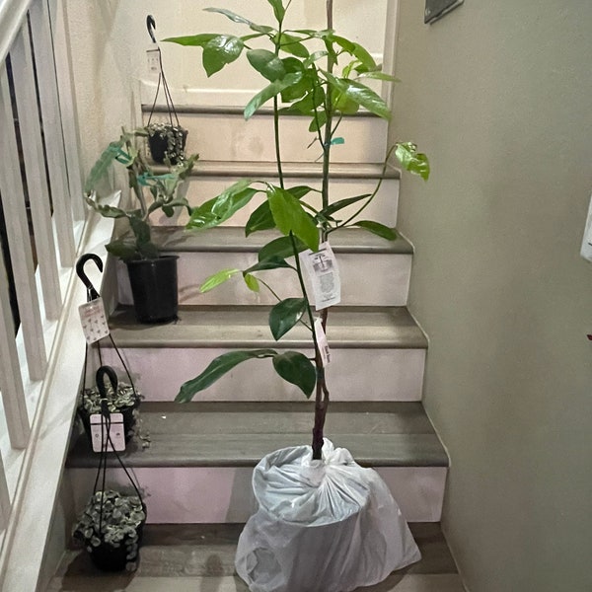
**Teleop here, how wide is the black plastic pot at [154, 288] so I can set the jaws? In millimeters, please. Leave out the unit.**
179

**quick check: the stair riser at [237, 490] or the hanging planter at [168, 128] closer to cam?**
stair riser

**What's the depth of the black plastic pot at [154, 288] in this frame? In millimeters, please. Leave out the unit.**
2442

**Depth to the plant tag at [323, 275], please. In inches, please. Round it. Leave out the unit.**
74

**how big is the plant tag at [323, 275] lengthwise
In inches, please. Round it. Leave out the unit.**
5

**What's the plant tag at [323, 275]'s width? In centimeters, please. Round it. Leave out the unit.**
6

